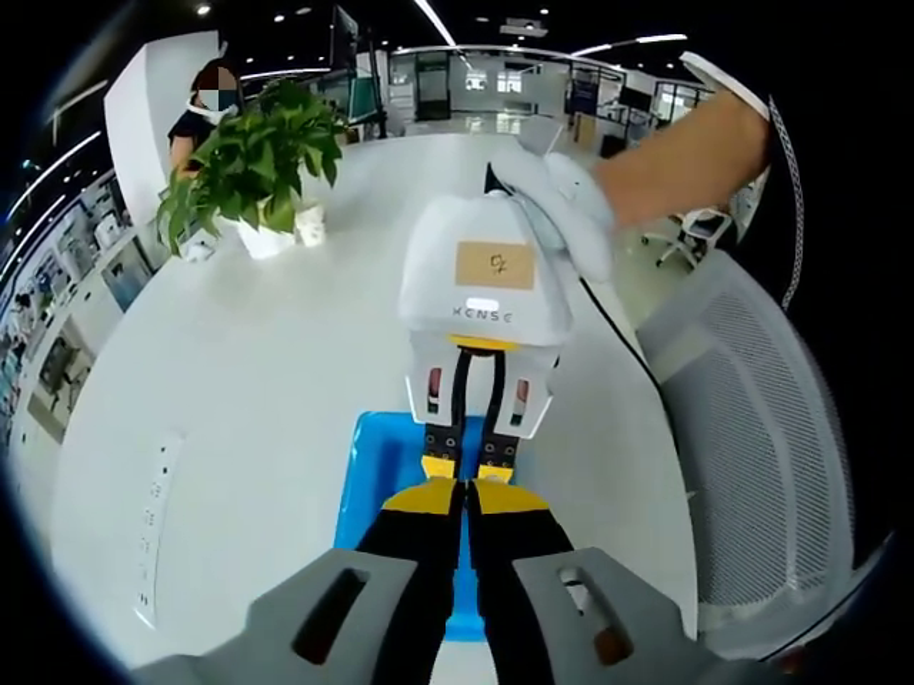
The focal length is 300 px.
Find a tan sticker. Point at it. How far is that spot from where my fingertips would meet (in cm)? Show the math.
Where the fingertips would meet: pixel (472, 486), depth ≈ 11.6 cm
Tan sticker: pixel (490, 264), depth ≈ 9.3 cm
Forward = object depth - fingertip depth = 9.3 - 11.6 = -2.3 cm
Right of the fingertips ≈ 0.5 cm
Down from the fingertips ≈ -8.4 cm
Straight-line distance = sqrt(forward^2 + right^2 + down^2) = sqrt((-2.3)^2 + 0.5^2 + (-8.4)^2) = 8.7 cm
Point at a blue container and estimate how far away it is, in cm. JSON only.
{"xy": [386, 467], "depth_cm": 24.3}
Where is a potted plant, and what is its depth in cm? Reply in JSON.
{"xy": [246, 186], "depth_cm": 34.6}
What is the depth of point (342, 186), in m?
0.758
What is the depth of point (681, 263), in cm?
184.4
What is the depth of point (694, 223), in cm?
141.0
